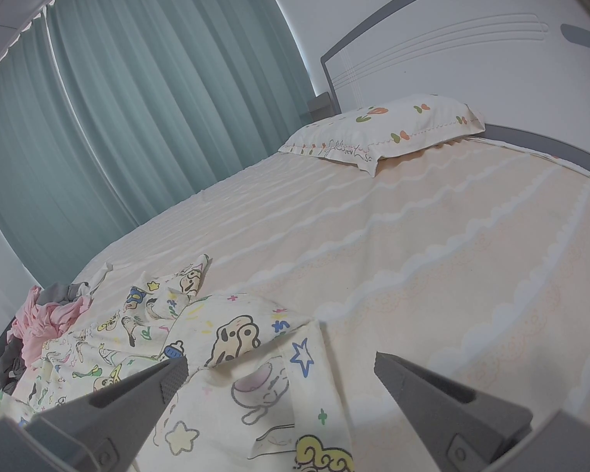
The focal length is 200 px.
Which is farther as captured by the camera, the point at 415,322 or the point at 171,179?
the point at 171,179

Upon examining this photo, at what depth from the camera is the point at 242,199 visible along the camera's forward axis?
1.710 feet

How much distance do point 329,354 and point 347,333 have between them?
0.02m

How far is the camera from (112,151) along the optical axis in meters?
1.05

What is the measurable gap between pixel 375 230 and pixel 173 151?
4.868 ft

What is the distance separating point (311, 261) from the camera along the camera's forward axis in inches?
8.06

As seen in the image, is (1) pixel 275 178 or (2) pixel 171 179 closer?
(1) pixel 275 178

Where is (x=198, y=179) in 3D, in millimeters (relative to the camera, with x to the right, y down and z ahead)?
(-685, -423, 1330)

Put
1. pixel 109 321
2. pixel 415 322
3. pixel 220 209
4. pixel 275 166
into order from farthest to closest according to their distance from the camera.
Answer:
pixel 275 166 → pixel 220 209 → pixel 109 321 → pixel 415 322

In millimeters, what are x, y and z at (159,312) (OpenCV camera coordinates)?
(-145, 80, 175)

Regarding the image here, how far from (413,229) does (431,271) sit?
6.0 centimetres

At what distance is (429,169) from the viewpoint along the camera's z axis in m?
0.30

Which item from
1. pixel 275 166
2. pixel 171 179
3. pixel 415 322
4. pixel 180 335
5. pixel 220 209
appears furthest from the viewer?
pixel 171 179

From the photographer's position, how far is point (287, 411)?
0.296 ft

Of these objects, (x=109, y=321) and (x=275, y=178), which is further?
(x=275, y=178)

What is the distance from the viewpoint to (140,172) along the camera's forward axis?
3.873ft

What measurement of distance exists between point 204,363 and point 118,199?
1719mm

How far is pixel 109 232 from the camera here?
4.113ft

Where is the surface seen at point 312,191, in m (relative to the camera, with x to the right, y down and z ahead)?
(0.033, -0.084, 0.379)

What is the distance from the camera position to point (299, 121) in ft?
4.73

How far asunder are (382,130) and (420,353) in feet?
1.30

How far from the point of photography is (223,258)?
279 mm

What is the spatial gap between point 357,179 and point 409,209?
14.7 cm
